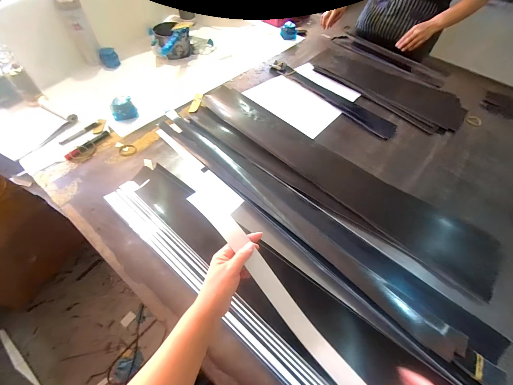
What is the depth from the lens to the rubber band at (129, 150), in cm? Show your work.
Edges: (118, 151), (137, 149)
Actual span parallel to the image plane ≈ 5.6 cm
Apparent span = √((137 - 118)² + (151 - 149)²) = 19 px
Focal length ≈ 240 px
Distance from the camera = focal length · actual span / apparent span = 240 · 5.6 / 19 = 70.7 cm
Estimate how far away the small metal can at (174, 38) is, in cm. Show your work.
Edges: (151, 44), (191, 44)
Actual span parallel to the image plane ≈ 15.9 cm
Apparent span = 191 - 151 = 40 px
Distance from the camera = focal length · actual span / apparent span = 240 · 15.9 / 40 = 95.4 cm
